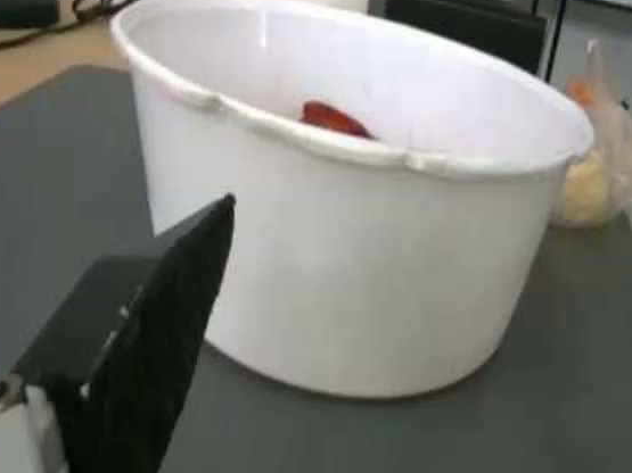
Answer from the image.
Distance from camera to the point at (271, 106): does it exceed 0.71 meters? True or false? false
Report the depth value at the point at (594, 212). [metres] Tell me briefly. 0.379 meters, roughly.
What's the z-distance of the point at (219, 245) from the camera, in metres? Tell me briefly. Its depth is about 0.129 meters.
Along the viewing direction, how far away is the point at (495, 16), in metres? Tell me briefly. 0.594 meters.
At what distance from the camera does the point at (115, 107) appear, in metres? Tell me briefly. It's about 0.446 meters away.
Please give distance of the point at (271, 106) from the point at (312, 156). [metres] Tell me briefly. Straight line: 0.181 meters.
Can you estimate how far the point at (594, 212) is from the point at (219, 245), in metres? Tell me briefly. Just about 0.337 meters.
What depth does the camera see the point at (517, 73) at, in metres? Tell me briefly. About 0.312 meters.
